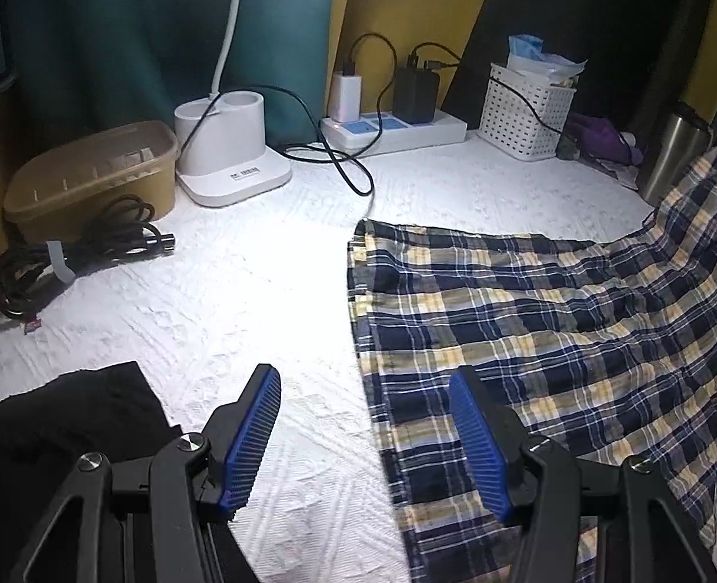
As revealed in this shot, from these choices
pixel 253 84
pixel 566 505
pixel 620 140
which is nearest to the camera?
pixel 566 505

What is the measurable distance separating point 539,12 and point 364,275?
1.556 feet

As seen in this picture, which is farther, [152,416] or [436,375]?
[436,375]

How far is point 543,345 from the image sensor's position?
0.205m

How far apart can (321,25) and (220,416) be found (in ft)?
1.065

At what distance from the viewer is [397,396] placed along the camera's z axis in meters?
0.181

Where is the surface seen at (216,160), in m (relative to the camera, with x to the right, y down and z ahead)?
(-0.133, -0.121, 0.304)

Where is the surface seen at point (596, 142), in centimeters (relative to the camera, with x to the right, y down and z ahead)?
(38.0, -23.5, 45.0)

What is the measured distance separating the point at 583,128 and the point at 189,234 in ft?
1.911

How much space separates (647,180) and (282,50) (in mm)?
524

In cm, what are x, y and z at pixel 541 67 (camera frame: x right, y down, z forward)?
(22.3, -27.2, 33.8)

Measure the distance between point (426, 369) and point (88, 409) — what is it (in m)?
0.180

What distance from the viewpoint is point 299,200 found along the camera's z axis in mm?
310

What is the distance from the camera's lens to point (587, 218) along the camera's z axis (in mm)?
350

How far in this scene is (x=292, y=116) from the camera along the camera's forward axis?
13.73 inches

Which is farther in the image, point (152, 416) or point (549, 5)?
point (549, 5)

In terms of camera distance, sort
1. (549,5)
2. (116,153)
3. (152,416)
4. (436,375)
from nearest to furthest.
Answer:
(152,416)
(436,375)
(116,153)
(549,5)

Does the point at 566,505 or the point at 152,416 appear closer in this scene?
the point at 566,505

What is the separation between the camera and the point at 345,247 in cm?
27.1

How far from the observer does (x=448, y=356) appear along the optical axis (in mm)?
199

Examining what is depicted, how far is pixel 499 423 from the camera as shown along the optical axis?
85 millimetres

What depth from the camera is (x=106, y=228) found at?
0.220 m

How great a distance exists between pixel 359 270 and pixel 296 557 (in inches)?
6.86
